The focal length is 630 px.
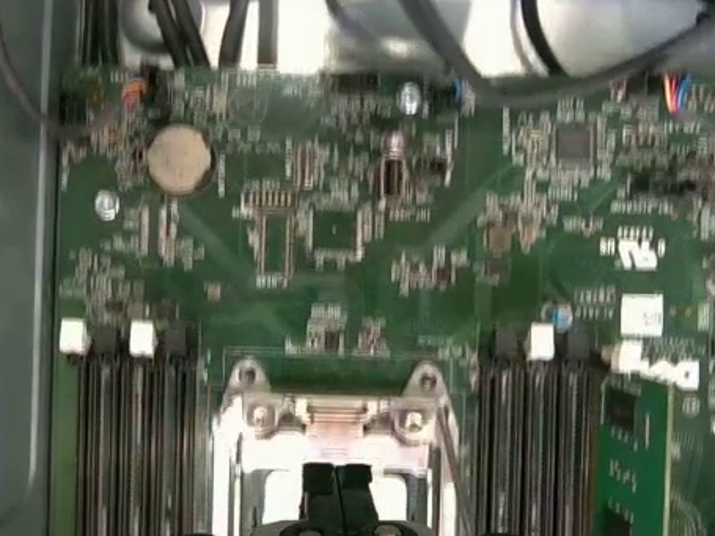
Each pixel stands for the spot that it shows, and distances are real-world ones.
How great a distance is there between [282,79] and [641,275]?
128 mm

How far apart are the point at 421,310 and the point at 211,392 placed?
0.071 m

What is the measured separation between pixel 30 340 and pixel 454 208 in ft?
0.448

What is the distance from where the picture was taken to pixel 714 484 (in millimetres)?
204

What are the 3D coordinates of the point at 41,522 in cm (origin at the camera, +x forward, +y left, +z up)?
(18.9, 9.9, -8.0)

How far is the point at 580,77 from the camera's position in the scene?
0.633 feet

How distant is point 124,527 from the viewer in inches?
7.51

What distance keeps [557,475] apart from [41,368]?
162mm

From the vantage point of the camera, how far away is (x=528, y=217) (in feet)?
0.655

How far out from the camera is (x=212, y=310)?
193 millimetres

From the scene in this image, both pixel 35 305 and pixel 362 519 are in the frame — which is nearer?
pixel 362 519

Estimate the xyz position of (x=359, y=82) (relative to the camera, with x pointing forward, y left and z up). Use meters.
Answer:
(0.195, 0.000, 0.058)

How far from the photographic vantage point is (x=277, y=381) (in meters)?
0.195

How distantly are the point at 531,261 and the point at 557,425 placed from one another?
0.050m

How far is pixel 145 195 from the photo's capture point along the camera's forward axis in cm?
19.2

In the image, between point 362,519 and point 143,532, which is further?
point 143,532

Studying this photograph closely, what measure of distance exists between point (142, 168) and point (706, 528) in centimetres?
20.8

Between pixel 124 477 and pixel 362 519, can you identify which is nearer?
pixel 362 519

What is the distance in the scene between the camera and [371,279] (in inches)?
7.73

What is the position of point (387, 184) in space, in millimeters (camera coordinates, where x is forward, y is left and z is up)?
(186, -9, 25)

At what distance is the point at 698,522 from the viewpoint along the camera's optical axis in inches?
8.02
